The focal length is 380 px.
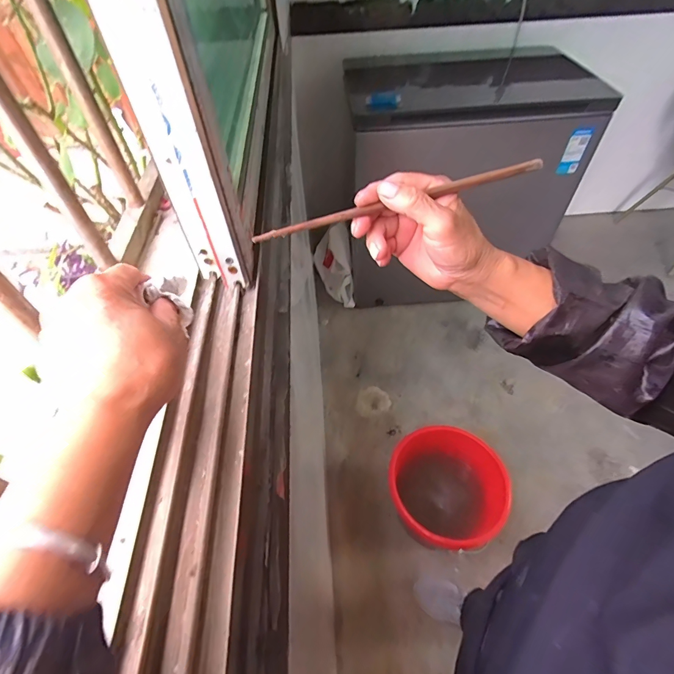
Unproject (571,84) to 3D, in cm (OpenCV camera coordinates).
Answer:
(76.1, -81.9, 122.2)

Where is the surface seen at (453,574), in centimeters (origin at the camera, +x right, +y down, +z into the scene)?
(32.4, 66.2, 104.9)

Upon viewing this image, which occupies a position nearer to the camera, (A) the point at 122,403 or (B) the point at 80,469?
(B) the point at 80,469

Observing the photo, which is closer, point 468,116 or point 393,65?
point 468,116

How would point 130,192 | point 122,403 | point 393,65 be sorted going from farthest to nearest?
point 393,65, point 130,192, point 122,403

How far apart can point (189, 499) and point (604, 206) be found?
260.8 centimetres

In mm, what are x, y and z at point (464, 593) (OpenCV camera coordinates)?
(342, 688, 1012)

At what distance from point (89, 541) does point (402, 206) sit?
26.3cm

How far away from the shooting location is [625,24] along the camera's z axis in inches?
47.58

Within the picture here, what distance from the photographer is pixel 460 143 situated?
1.07 m

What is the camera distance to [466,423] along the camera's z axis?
1340 mm

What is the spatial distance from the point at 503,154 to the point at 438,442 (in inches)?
34.25

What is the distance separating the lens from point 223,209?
0.30 meters

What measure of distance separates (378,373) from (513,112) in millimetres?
923

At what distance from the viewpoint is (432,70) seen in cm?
131.8

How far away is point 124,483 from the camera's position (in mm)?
177

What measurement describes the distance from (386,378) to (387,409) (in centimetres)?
13.1

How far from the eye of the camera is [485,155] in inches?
44.23

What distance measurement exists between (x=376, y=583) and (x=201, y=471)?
3.269 feet

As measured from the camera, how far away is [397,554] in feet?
3.49

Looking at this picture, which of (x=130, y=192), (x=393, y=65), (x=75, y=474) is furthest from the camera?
(x=393, y=65)

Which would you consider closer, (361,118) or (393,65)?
(361,118)

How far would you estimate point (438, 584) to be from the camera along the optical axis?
101.9 cm
